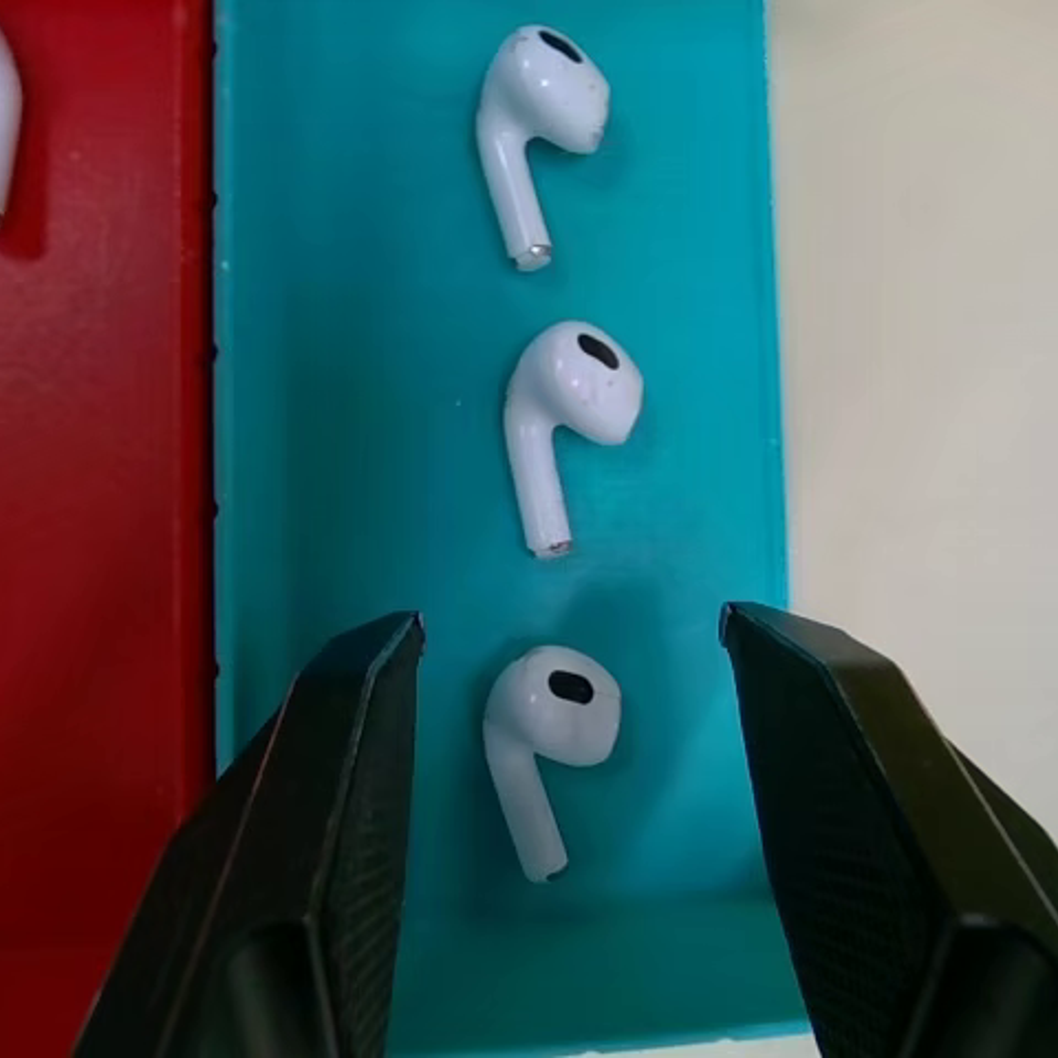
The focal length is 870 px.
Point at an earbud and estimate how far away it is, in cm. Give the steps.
Pixel: (545, 741)
Edge pixels: (508, 826), (579, 653)
Size in the image = √((579 − 508)² + (826 − 653)²) = 187 px
True size ≈ 2.7 cm
Distance = focal length × true size ÷ size in the image = 870 × 2.7 ÷ 187 = 12.6 cm
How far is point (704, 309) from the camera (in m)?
0.136
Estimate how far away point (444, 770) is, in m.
0.125
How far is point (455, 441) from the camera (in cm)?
12.8
